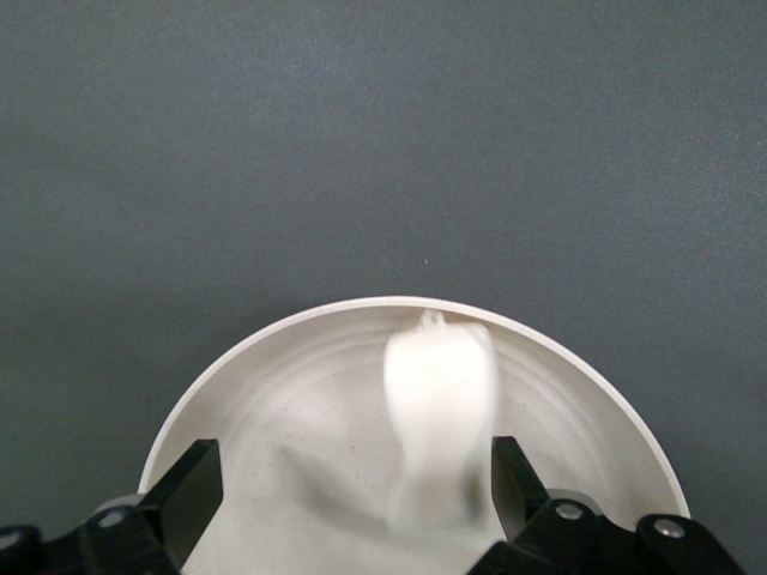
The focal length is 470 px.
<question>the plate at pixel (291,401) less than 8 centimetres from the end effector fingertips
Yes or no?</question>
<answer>Yes</answer>
